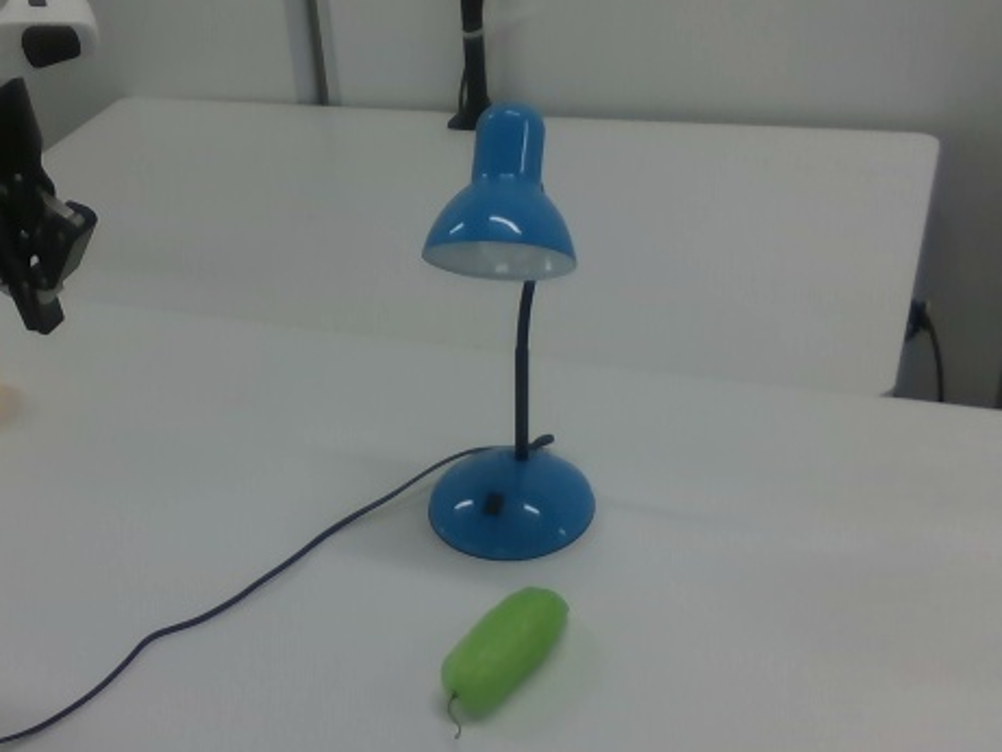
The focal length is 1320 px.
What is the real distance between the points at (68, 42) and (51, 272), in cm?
15.0
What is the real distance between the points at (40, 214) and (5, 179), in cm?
3.0
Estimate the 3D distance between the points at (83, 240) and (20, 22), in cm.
14.4
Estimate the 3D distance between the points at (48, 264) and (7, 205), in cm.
4.4
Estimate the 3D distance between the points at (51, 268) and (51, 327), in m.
0.060
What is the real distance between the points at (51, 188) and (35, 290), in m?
0.075
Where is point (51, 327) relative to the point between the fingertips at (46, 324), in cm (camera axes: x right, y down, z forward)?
0.6, 0.2, -1.3
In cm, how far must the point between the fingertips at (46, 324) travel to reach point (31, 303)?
3.0
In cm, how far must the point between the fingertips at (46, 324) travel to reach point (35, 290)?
4.4
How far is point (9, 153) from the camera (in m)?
0.783
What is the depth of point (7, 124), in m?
0.776
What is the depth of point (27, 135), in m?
0.791
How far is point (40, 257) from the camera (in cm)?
86.3
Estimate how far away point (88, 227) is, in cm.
82.0
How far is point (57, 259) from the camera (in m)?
0.824
